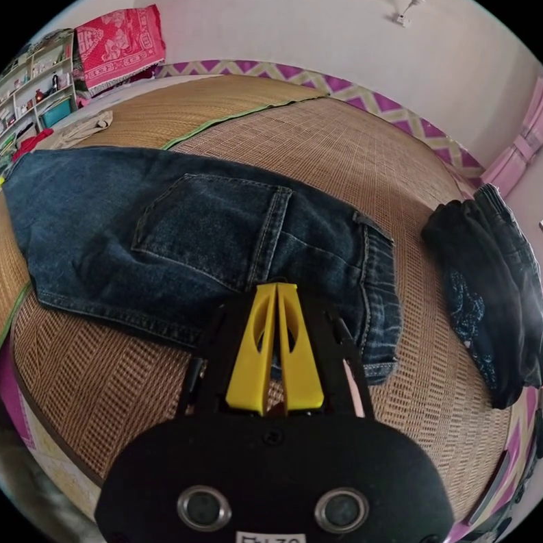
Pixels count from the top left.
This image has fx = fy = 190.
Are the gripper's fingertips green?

No, they're yellow

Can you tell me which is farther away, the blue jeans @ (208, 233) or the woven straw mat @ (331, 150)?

the woven straw mat

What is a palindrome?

A palindrome is a word or phrase that reads the same forwards and backwards.

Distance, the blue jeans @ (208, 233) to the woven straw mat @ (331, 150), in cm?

49.4 cm

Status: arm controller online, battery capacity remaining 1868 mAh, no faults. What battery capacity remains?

1868 mAh

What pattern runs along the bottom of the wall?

It has a geometric pattern of purple and pale diamond and triangle shapes.

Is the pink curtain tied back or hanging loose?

Tied back

